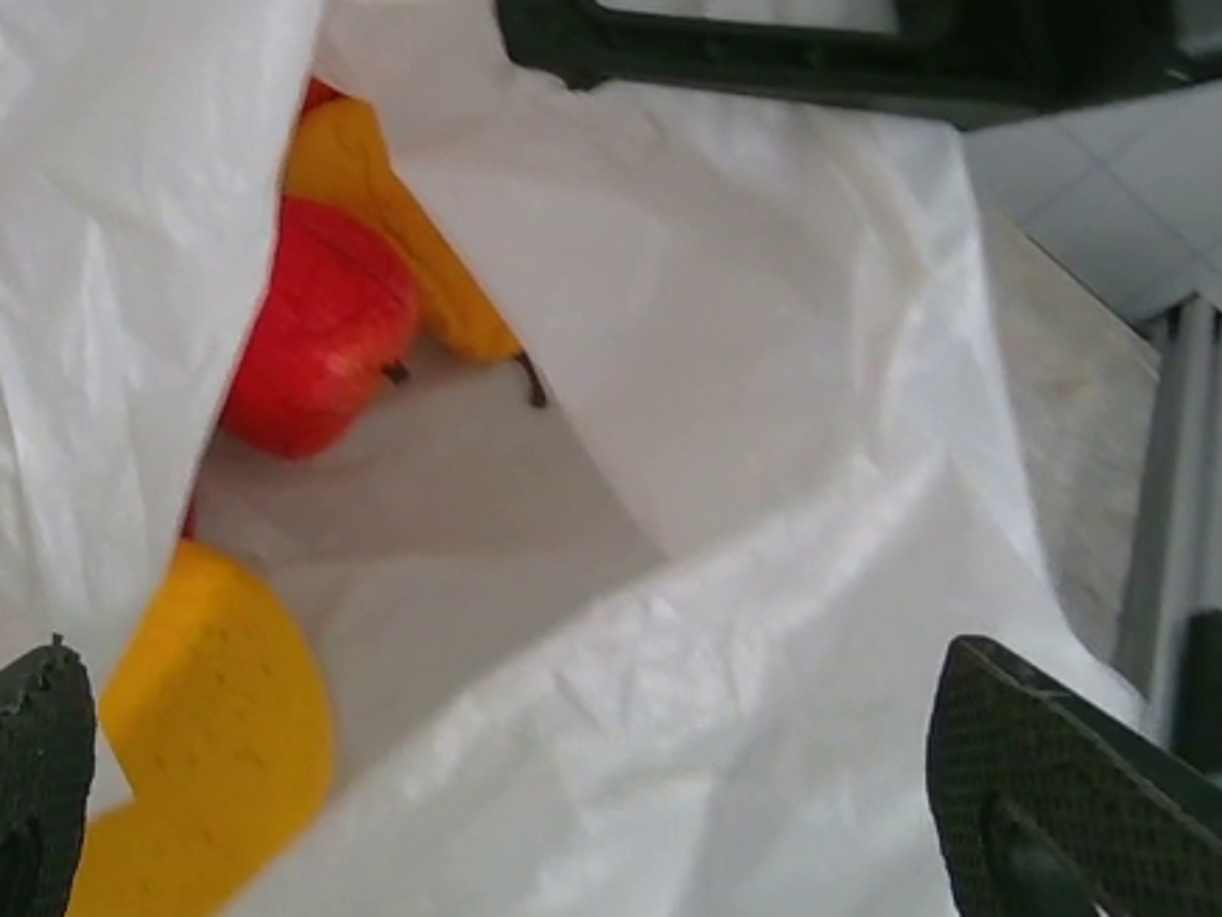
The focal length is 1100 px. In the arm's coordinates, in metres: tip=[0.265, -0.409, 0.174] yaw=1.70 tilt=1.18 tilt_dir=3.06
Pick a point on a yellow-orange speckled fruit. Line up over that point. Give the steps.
Yellow-orange speckled fruit: pixel (216, 711)
Where the gripper would land: (222, 886)
Error right in the image ≈ -0.005 m
Error up in the image ≈ 0.026 m
Image right, in the arm's axes = (cos(yaw), sin(yaw)) = (cos(1.70), sin(1.70)) = (-0.129, 0.992)
Image up, in the arm's axes = (-sin(yaw), cos(yaw)) = (-0.992, -0.129)
Move = error right × image right + error up × image up = -0.005 × (-0.129, 0.992) + 0.026 × (-0.992, -0.129) = (-0.025, -0.008) m
New position = tip + move = (0.265, -0.409) + (-0.025, -0.008) = (0.240, -0.417) m
Length of the move = √((-0.025)² + (-0.008)²) = 0.026 m
Lined up already (within 0.02 m)? 0.026 ≥ 0.02, so no
